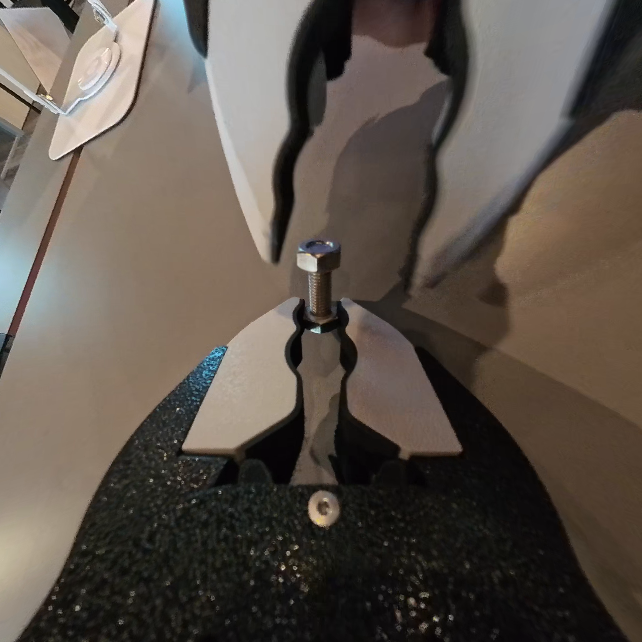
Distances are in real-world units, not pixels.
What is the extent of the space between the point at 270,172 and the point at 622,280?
138mm

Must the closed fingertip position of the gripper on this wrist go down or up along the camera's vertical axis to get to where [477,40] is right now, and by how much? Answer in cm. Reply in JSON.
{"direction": "up", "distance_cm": 4.8}

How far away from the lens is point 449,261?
8.4 cm

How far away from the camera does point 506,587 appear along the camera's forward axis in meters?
0.041

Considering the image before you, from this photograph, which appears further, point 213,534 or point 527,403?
point 527,403

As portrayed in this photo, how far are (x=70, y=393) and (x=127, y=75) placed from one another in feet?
1.206

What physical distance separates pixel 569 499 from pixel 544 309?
7.1cm

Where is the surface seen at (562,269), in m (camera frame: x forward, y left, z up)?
(0.114, -0.102, 0.022)

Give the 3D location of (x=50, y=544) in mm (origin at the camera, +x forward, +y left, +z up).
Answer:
(190, 191, -158)

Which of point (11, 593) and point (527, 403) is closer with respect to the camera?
point (527, 403)

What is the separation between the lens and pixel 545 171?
0.410 feet

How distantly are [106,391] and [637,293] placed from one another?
311 mm

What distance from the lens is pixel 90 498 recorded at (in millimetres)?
186

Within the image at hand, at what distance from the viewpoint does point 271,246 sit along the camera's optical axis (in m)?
0.093

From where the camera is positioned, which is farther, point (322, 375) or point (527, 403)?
point (322, 375)

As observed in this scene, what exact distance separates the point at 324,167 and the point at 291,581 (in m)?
0.196

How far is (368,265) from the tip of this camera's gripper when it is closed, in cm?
3.4

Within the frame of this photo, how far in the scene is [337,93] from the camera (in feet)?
0.621

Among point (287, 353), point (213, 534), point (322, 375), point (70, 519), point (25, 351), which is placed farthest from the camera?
point (25, 351)

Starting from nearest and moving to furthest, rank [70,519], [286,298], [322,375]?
[322,375] → [286,298] → [70,519]

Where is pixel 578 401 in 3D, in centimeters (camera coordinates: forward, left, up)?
(10.1, -9.7, -3.0)

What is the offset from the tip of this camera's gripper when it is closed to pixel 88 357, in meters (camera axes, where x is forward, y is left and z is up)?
(0.083, 0.196, -0.040)

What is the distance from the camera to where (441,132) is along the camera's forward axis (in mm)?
68

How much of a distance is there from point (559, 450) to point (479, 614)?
90 millimetres

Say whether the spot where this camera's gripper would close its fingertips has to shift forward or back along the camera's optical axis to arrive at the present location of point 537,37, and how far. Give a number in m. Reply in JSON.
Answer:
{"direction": "back", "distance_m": 0.090}

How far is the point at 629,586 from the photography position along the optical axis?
0.086 meters

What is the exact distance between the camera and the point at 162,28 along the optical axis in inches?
12.87
